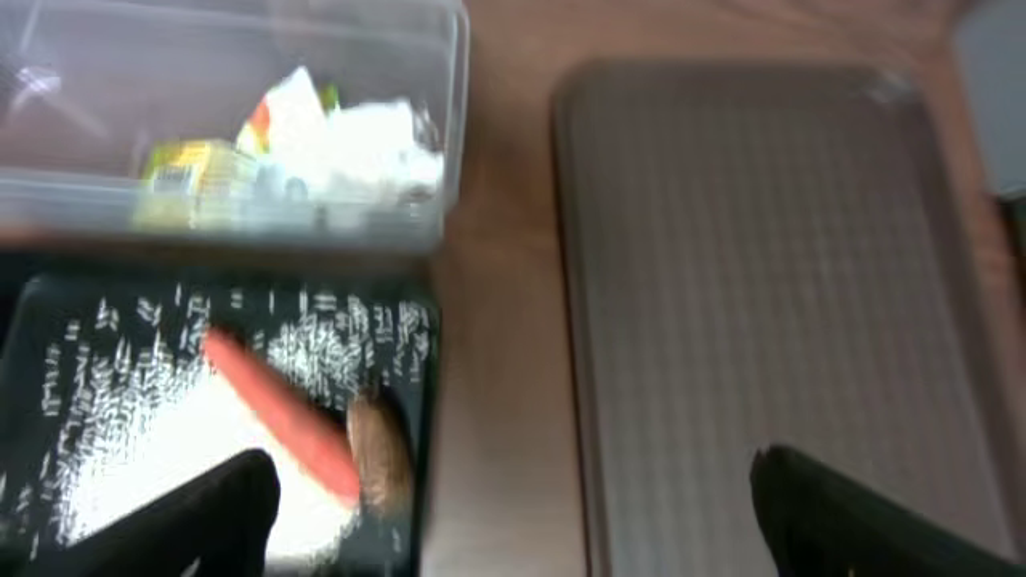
the orange carrot located at (282, 407) distance from viewpoint ... 30 cm
the orange carrot located at (282, 407) real-world length ... 12 cm
the black tray located at (32, 347) distance from viewpoint ... 31 cm
